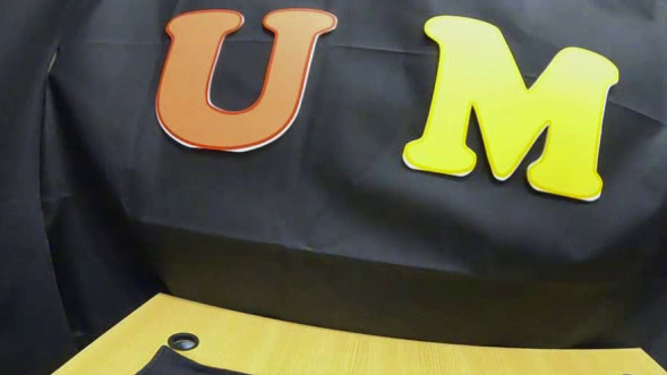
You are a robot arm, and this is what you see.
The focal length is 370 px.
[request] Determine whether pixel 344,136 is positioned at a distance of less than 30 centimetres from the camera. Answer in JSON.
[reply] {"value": false}
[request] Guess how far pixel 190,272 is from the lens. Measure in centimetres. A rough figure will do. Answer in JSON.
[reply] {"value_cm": 63}
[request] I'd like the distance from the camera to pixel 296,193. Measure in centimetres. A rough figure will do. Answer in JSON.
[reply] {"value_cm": 56}
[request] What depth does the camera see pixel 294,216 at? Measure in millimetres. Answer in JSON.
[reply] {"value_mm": 562}
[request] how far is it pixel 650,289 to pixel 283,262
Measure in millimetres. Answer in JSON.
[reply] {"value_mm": 724}
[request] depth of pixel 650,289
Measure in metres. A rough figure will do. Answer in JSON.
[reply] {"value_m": 0.49}
